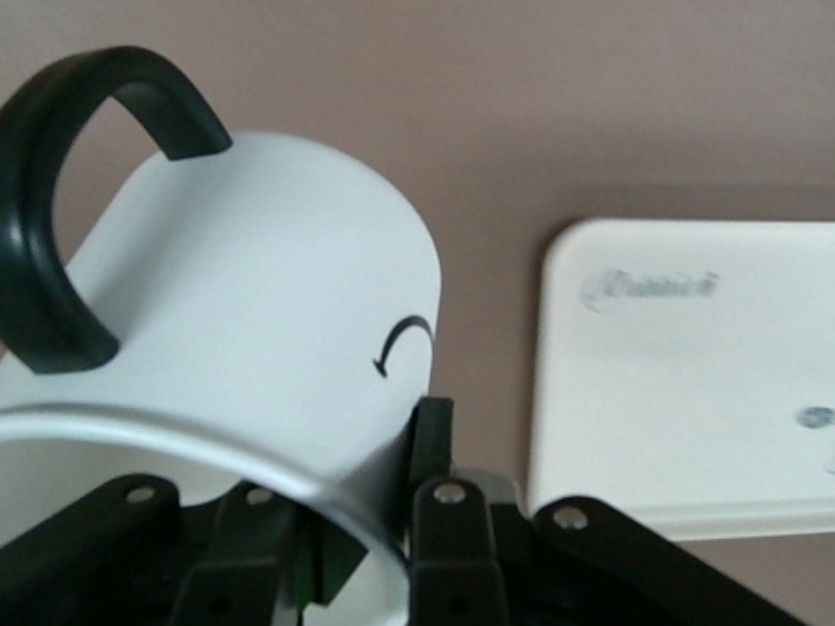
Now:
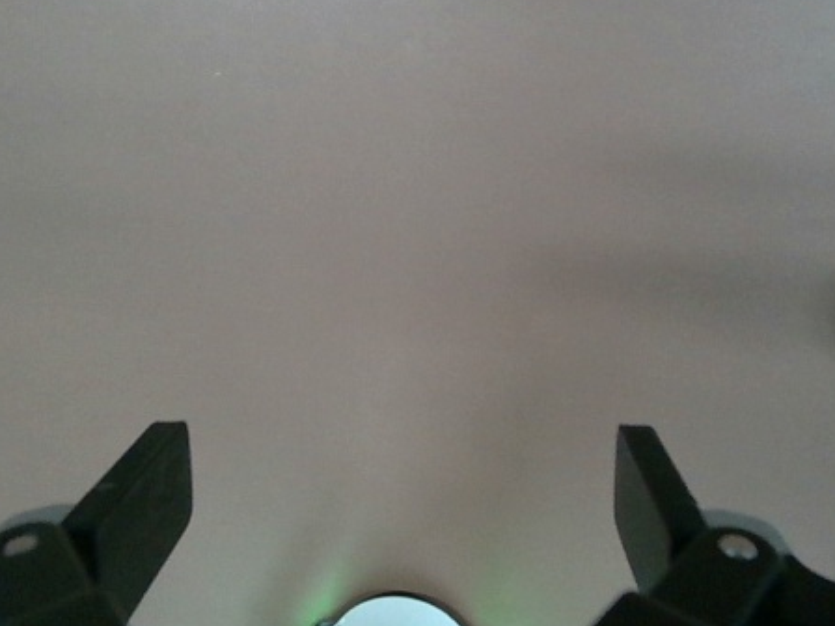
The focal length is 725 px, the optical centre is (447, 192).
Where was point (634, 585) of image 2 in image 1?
on the gripper
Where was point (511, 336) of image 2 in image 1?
hidden
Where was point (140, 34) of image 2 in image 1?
out of view
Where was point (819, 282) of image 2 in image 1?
[459, 423]
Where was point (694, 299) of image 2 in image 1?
hidden
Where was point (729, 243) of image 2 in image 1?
hidden
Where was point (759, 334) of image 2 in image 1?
hidden
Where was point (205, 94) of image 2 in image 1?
out of view
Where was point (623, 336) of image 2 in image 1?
hidden
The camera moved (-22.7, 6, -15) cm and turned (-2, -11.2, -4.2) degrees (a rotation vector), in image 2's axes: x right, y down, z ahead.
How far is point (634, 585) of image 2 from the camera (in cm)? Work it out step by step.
Match in image 1: it moves with the camera, so can't triangulate
Depth by eye ≈ 68.1 cm
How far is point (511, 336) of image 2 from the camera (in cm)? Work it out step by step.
Match in image 1: hidden, so can't triangulate
Depth by eye ≈ 63.8 cm
